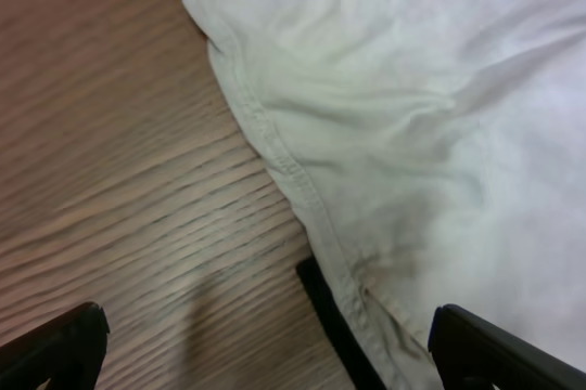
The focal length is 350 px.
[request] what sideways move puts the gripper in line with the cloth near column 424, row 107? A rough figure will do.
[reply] My estimate is 7 centimetres to the right.
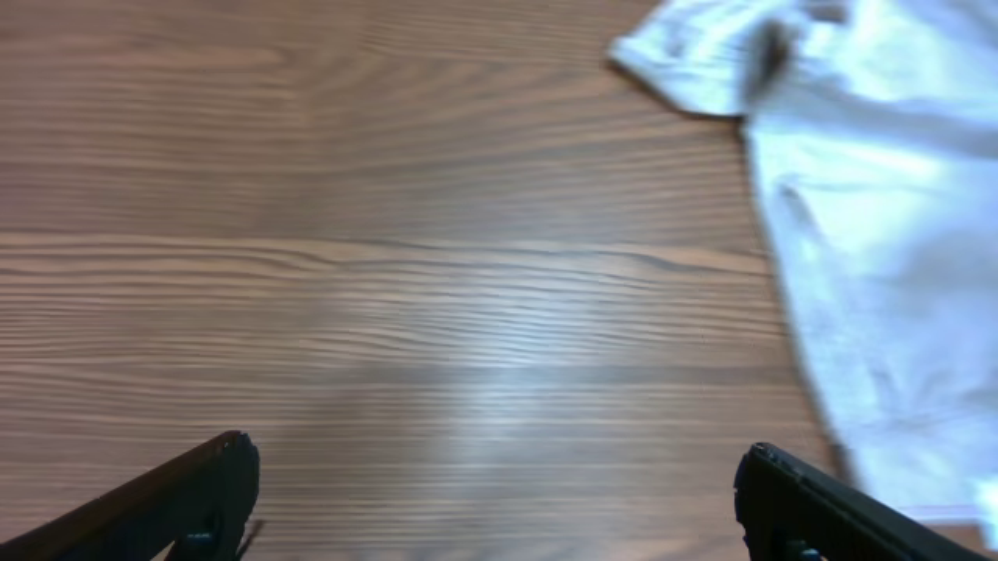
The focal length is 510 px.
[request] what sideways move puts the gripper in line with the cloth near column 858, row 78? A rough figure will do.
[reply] My estimate is 26 centimetres to the right.
